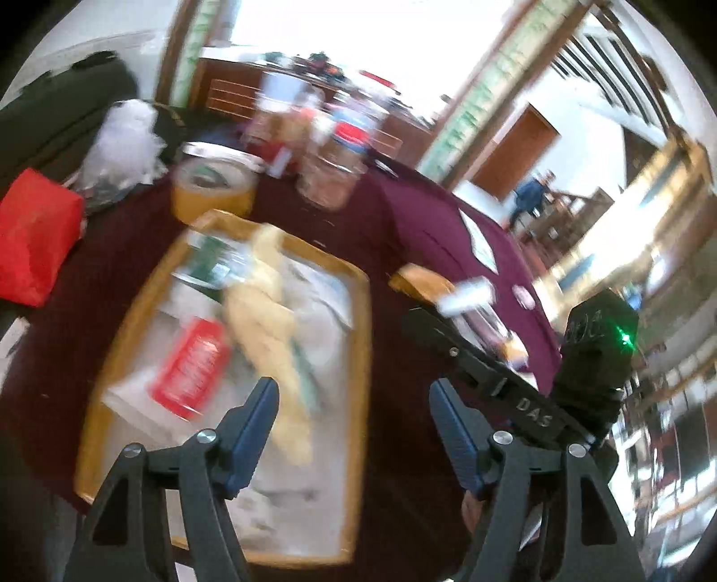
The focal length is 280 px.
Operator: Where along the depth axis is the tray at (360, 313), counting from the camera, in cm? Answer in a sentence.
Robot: The estimated depth of the tray at (360, 313) from the camera is 27.9 cm.
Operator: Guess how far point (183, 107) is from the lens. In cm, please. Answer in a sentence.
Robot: Point (183, 107) appears at a camera distance of 96.1 cm.
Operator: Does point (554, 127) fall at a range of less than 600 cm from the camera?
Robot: yes
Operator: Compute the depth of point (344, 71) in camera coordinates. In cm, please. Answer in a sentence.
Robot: The camera is separated from point (344, 71) by 90.1 cm.
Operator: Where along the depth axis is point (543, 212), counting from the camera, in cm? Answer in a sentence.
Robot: Relative to the camera, point (543, 212) sits at a depth of 277.8 cm.
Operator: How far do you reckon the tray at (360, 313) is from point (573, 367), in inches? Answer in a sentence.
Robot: The real-world distance between the tray at (360, 313) and point (573, 367) is approximately 8.0 in.
